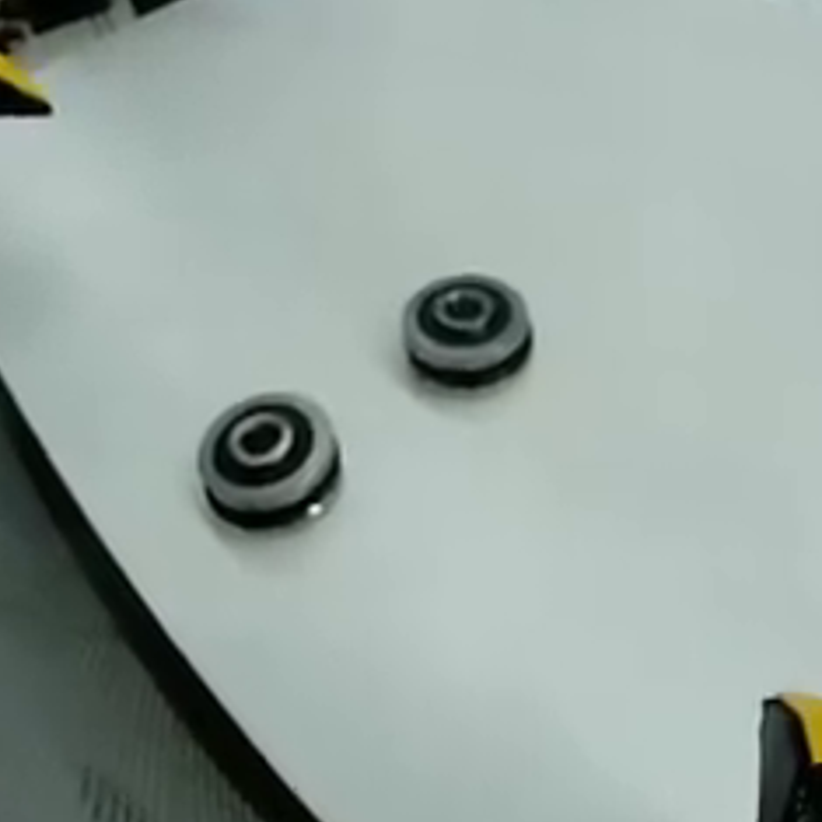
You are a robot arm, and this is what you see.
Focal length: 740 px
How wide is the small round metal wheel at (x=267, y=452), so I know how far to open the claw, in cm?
4.0 centimeters.
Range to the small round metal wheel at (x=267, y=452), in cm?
21.3 centimeters.
